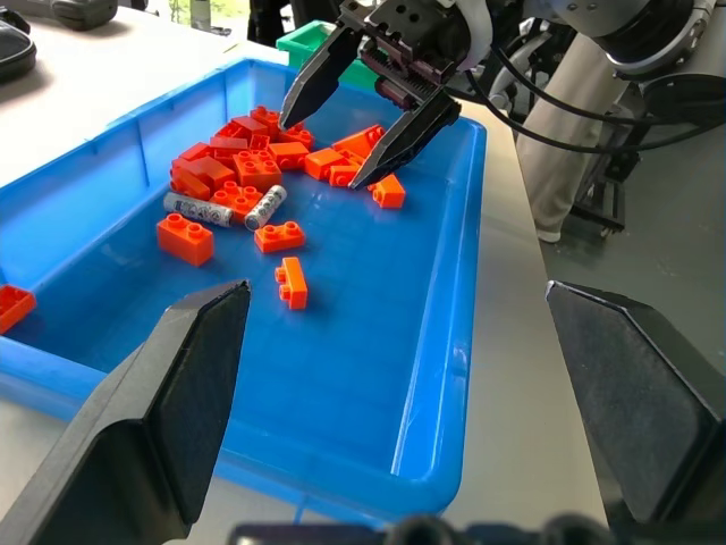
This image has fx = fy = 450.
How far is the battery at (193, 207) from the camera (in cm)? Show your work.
True size ≈ 4.8 cm
Edge pixels: (164, 200), (231, 218)
Apparent size = sqrt((231 - 164)^2 + (218 - 200)^2) = 69 px
Distance from the camera = focal length * true size / apparent size = 450 * 4.8 / 69 = 31.3 cm
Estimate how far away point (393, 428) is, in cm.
21.8
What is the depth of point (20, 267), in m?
0.227
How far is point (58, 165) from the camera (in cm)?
23.3
